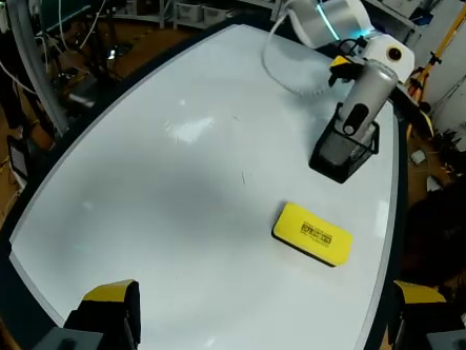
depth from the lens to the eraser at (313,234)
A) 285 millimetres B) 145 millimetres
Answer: A
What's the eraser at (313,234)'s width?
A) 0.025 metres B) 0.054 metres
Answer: B
